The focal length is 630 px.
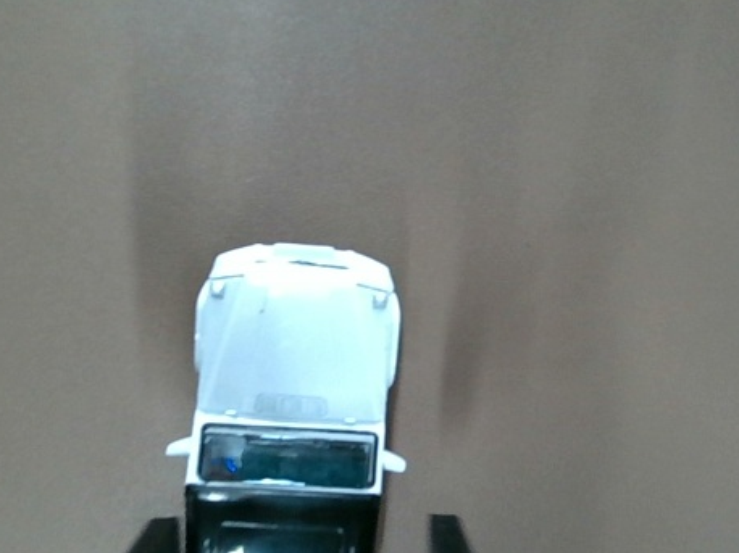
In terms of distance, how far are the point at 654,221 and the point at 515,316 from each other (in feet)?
0.155

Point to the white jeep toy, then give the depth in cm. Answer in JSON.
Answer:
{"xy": [291, 399], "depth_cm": 14.3}

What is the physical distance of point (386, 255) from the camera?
0.578 ft

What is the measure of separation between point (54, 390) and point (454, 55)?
0.479 feet

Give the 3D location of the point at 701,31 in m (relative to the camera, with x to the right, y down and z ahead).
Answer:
(0.089, -0.066, 0.174)

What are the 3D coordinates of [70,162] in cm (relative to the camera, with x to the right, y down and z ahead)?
(-8.1, -3.1, 16.7)

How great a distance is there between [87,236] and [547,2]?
13.9 centimetres

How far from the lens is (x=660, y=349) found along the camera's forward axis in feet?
0.607

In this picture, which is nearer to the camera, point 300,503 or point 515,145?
point 300,503

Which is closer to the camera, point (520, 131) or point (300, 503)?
point (300, 503)

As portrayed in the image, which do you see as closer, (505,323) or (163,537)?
(163,537)

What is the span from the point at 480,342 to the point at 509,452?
0.035m

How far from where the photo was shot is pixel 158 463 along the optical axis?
0.179 m

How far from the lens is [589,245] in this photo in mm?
180

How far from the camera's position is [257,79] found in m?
0.168

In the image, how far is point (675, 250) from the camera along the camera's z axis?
0.182 m

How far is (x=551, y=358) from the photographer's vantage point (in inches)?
7.21

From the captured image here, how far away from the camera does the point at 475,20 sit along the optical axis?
17.0 cm
